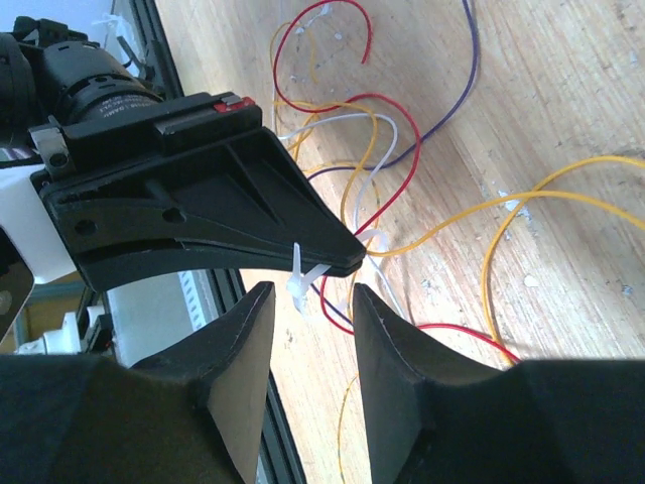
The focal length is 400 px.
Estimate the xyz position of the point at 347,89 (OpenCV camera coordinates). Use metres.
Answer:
(0.014, -0.100, 0.254)

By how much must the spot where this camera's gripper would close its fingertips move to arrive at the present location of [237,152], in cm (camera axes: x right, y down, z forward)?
(-3.5, -6.0, 3.4)

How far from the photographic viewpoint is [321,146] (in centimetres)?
27.5

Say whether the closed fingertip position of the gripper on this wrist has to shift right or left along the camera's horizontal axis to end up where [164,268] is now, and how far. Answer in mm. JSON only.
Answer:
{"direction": "left", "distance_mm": 67}

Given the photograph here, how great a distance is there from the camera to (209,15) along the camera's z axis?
0.393m

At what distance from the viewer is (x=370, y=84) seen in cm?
23.8

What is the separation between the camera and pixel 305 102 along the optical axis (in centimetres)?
28.6

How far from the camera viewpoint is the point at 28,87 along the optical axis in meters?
0.191

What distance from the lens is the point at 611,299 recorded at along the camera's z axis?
15.2 cm

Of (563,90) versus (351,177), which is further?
(351,177)

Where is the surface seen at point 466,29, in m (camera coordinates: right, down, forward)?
(0.068, -0.104, 0.190)

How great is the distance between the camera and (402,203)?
22.6 cm

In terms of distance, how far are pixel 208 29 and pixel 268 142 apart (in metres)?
0.280

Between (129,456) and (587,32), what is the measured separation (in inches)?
7.72

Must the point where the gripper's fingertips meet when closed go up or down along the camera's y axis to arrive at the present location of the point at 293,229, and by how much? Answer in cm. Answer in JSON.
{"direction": "up", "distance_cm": 2.5}

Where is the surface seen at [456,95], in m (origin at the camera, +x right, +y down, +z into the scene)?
(0.065, -0.074, 0.196)

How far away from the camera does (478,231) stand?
0.192m

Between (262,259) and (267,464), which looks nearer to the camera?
(262,259)

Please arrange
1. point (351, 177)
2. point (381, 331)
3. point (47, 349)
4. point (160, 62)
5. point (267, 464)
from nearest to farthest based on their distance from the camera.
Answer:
point (381, 331), point (351, 177), point (267, 464), point (160, 62), point (47, 349)

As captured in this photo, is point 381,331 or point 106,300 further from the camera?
point 106,300

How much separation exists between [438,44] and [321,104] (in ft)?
0.306

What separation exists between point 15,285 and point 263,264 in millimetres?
111

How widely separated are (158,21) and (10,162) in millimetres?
415

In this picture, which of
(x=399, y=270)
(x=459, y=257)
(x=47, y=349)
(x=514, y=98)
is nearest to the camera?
(x=514, y=98)

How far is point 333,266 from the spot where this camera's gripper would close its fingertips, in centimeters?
2.5

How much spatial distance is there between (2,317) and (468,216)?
0.216 meters

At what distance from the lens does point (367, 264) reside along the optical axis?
250 millimetres
